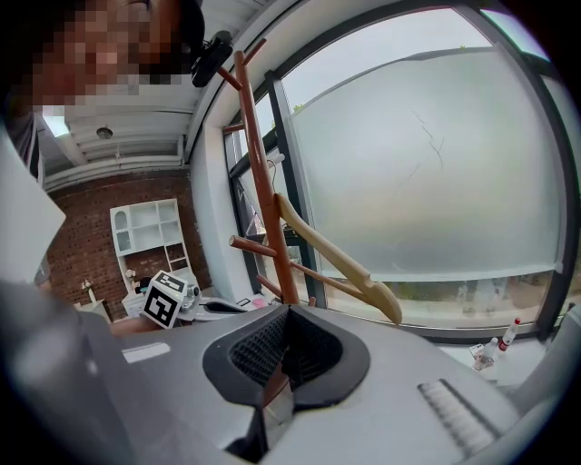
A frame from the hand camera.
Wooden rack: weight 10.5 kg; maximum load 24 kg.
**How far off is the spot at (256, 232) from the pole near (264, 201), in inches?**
I get 57.1 inches.

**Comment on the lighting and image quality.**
Bright daylight comes through the windows, and the fisheye view is dark at the corners with a pixelated patch at the upper left.

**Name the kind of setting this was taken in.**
An indoor room with large windows and a brick wall

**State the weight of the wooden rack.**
The wooden rack weighs 10.5 kg.

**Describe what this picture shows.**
A wide-angle view past a dark gripper shows a wooden rack with pegs and a pale wooden hanger on it, beside large windows in a room with a brick wall, with a person with a blurred face at the upper left.

